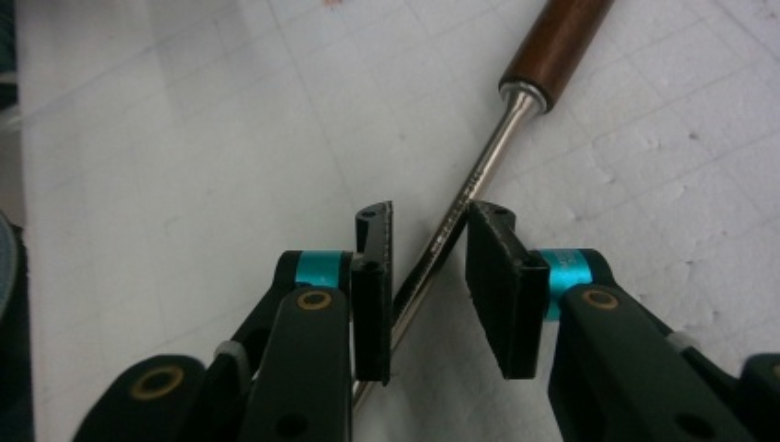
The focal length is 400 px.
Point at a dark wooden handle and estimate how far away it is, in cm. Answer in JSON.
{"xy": [554, 46], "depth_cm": 11.0}
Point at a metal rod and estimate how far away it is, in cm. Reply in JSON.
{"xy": [527, 104], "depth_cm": 11.1}
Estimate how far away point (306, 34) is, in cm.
15.2
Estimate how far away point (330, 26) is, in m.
0.15
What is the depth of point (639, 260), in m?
0.10
